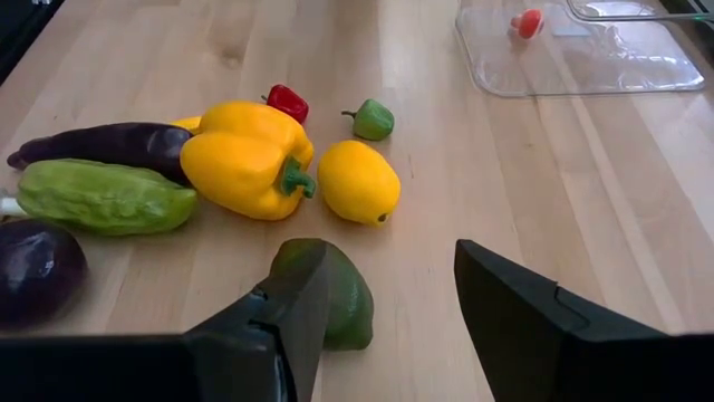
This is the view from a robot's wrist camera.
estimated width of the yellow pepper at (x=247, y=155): 3 inches
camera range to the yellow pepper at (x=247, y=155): 9 inches
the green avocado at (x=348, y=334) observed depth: 8 inches
